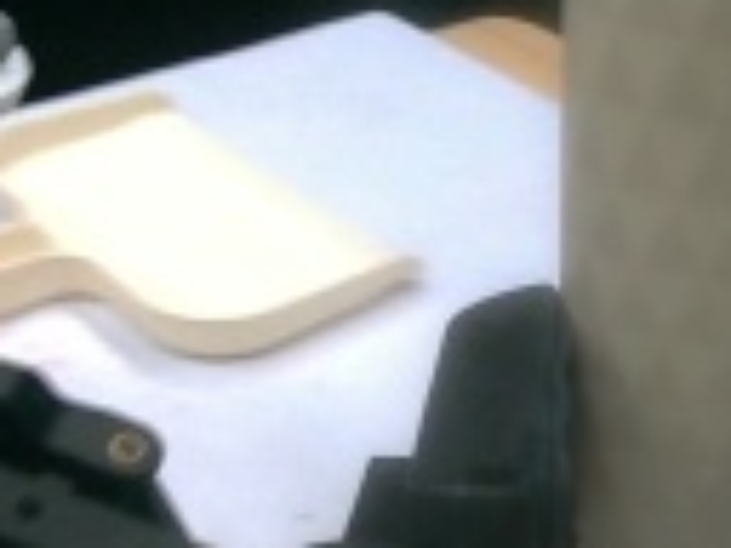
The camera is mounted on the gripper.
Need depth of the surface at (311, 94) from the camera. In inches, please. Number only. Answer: 24.2
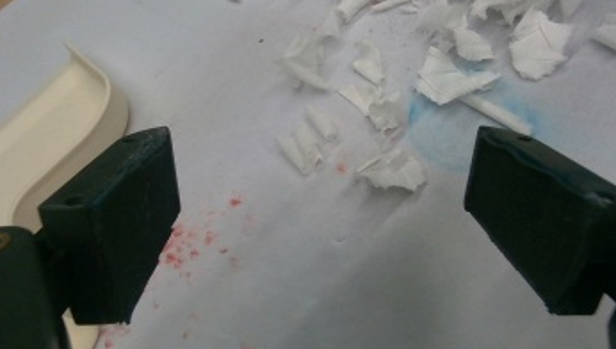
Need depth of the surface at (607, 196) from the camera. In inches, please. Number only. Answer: 2.7
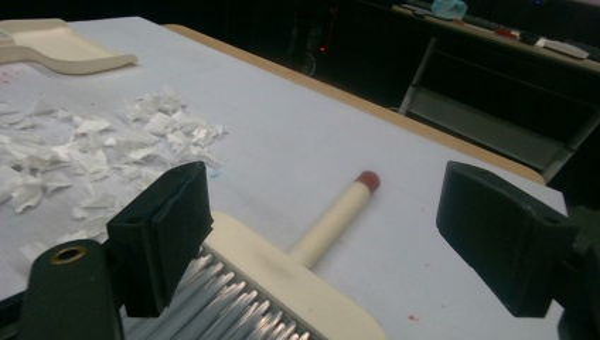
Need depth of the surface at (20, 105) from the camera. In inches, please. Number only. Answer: 12.4
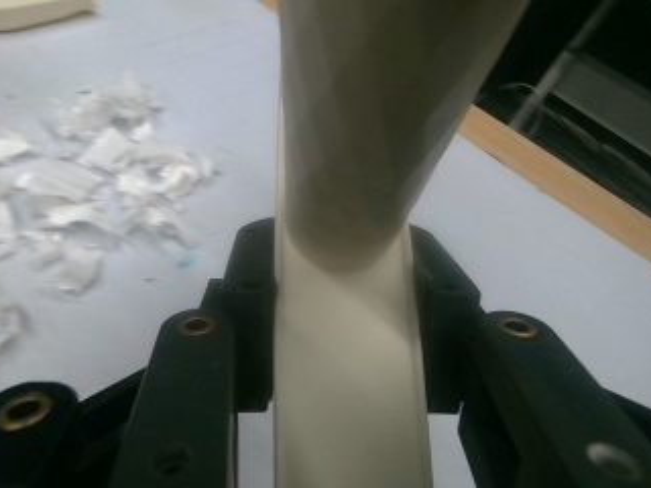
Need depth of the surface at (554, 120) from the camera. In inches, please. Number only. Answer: 61.5
